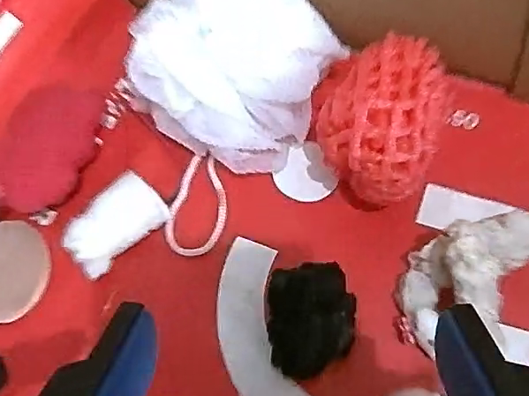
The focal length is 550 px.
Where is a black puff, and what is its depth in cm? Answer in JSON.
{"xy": [311, 318], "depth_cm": 18.8}
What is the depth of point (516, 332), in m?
0.205
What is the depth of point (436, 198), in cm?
24.2
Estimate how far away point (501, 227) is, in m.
0.199
